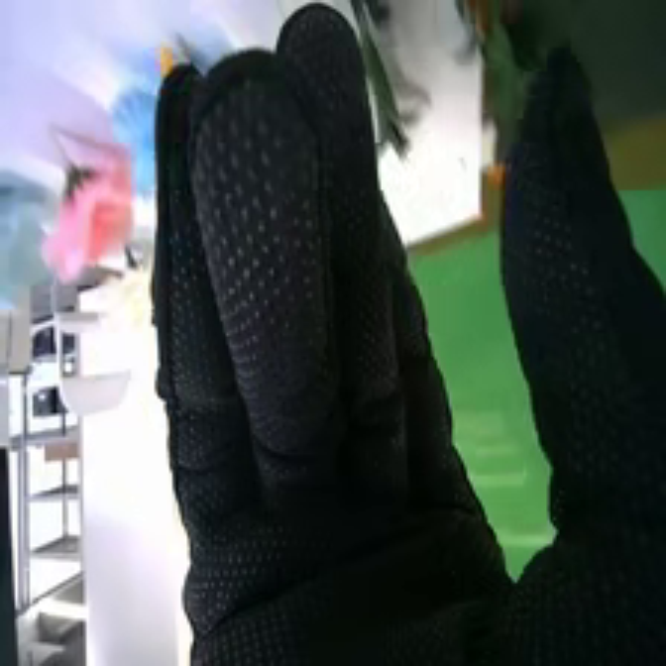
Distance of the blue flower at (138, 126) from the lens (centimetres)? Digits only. 13.4
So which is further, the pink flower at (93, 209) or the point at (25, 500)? point at (25, 500)
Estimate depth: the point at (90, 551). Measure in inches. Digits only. 119.5
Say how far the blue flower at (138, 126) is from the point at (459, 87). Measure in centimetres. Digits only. 14.0
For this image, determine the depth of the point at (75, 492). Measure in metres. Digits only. 3.872
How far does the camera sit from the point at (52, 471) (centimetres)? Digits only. 400.4
